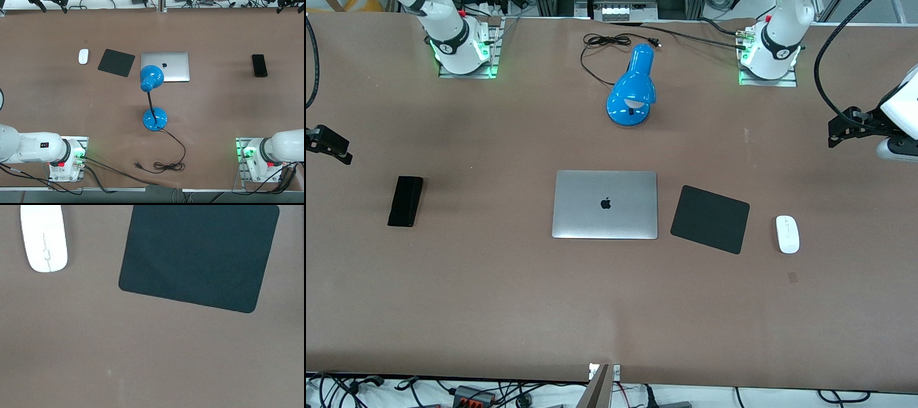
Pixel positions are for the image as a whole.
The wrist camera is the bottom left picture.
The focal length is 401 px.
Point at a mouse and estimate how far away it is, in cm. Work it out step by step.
Location: (45, 233)
Endpoints: (23, 235), (64, 229)
Span in pixels = √((64 - 23)² + (235 - 229)²) = 41 px
Physical span ≈ 5.9 cm
Depth = focal length · physical span / span in pixels = 401 · 5.9 / 41 = 57.7 cm
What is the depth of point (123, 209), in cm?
57.1
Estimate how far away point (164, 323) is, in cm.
59.7
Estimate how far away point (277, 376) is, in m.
0.61
